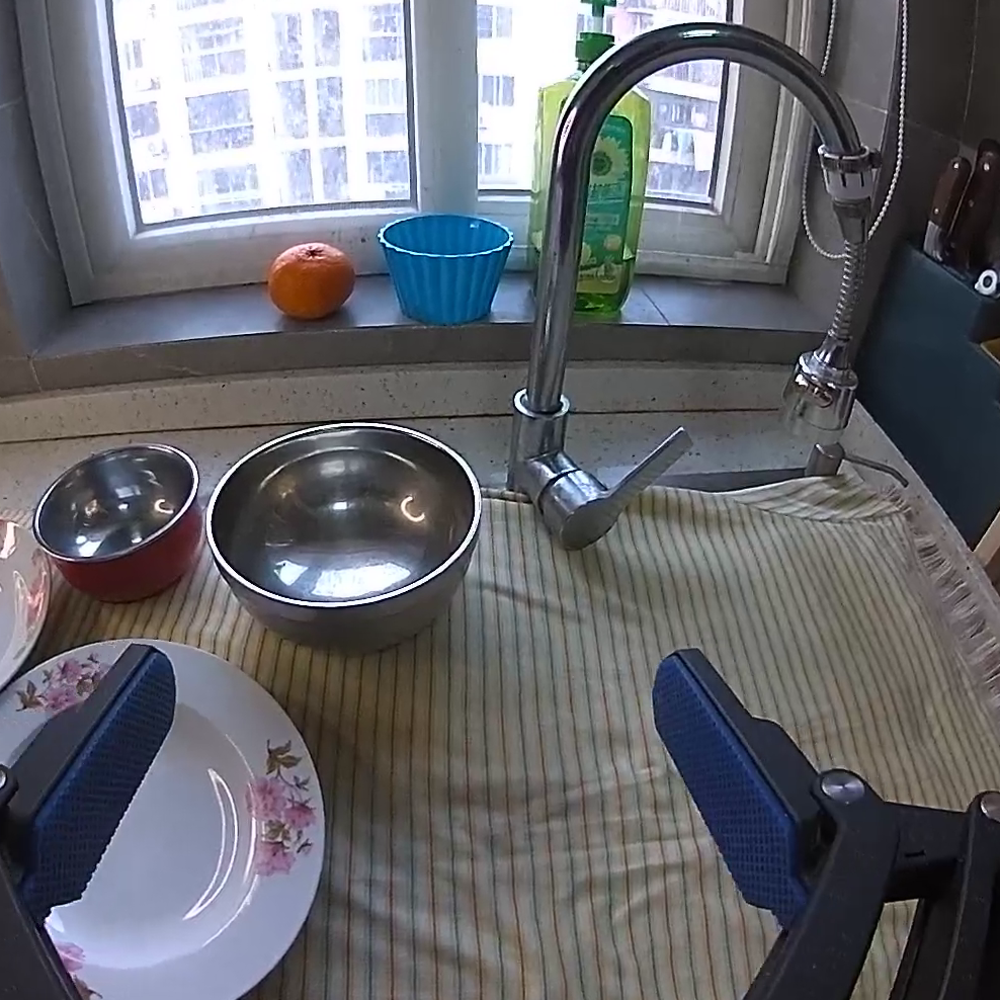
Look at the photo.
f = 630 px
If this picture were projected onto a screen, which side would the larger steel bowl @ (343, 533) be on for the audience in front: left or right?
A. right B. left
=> B. left
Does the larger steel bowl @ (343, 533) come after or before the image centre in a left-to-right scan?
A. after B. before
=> B. before
